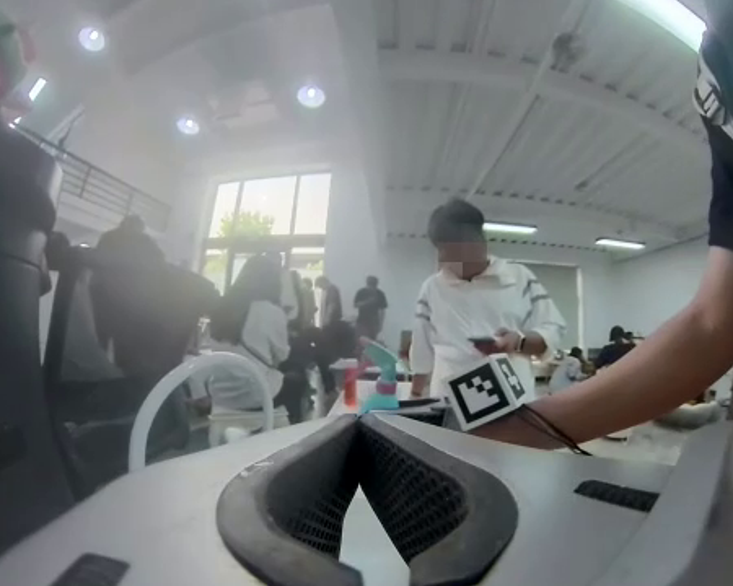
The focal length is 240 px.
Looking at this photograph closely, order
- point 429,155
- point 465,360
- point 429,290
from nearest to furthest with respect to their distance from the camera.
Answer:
point 465,360, point 429,290, point 429,155

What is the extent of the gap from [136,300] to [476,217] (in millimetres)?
1132

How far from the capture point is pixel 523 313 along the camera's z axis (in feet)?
2.873

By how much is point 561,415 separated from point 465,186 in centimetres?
347.2

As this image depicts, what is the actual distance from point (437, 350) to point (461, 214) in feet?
1.773

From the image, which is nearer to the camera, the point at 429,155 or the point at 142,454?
the point at 142,454

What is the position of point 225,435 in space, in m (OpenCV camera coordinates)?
(-0.628, 0.650, 0.915)

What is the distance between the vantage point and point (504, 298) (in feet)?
2.877

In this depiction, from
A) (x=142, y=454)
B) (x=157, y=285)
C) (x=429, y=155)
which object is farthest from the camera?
(x=429, y=155)

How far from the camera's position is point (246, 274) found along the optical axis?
1.147 meters

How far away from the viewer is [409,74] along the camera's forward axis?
1302 millimetres

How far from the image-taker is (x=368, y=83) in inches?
53.78

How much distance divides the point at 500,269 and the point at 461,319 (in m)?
0.261

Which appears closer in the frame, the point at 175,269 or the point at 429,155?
the point at 175,269

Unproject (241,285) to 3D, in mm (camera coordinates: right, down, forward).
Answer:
(-607, -37, 1112)

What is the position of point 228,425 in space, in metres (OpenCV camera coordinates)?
(-0.616, 0.607, 0.935)

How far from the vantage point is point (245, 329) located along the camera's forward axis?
101.3cm

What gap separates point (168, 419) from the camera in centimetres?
60.9

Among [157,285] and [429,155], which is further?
[429,155]

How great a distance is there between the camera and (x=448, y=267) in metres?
0.971

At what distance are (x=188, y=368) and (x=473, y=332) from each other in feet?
2.907

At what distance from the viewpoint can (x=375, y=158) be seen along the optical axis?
7.340ft

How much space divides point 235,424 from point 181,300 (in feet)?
2.227
